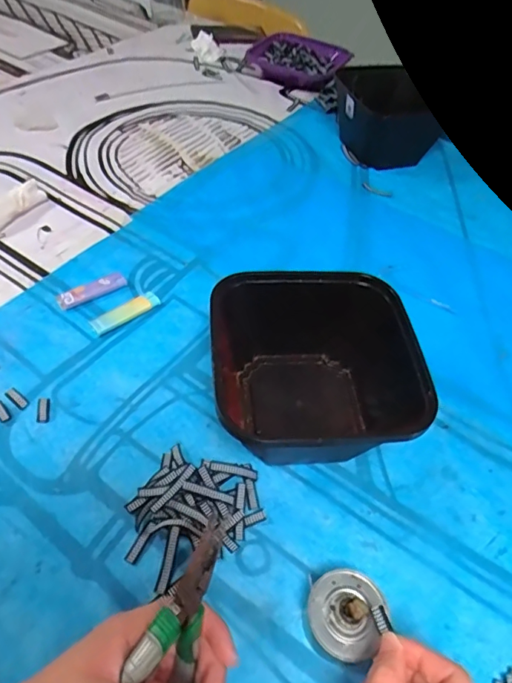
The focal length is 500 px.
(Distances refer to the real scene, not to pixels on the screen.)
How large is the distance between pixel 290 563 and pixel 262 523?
3.9 centimetres

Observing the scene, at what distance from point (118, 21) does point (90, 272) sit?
1.031 metres

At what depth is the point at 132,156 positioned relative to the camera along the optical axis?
78.8 cm

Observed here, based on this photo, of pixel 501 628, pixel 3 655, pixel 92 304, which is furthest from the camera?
pixel 92 304

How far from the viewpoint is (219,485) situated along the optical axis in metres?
0.442

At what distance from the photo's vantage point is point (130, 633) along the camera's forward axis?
0.295m

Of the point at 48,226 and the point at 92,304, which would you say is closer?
the point at 92,304

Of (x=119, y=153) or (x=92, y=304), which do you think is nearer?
(x=92, y=304)

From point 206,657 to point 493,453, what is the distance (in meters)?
0.333

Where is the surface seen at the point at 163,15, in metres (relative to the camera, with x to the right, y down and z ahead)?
(-0.232, -0.818, 1.246)

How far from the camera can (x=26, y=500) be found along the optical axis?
0.425 metres

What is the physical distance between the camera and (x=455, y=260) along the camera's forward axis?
0.683 metres

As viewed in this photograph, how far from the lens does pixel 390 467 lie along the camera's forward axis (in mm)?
478

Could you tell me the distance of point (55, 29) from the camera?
1.173 metres

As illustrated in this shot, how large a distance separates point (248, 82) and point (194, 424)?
2.738ft

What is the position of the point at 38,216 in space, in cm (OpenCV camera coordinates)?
(-29.7, -17.1, 67.9)

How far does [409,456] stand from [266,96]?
76.3 centimetres

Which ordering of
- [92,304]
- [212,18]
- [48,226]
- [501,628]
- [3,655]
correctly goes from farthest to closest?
[212,18]
[48,226]
[92,304]
[501,628]
[3,655]

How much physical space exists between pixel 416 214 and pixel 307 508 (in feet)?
1.624

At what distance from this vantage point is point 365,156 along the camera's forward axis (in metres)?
0.824

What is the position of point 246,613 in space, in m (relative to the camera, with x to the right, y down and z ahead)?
(-0.007, 0.210, 0.382)

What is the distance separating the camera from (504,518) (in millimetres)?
453

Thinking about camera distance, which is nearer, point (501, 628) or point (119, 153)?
point (501, 628)
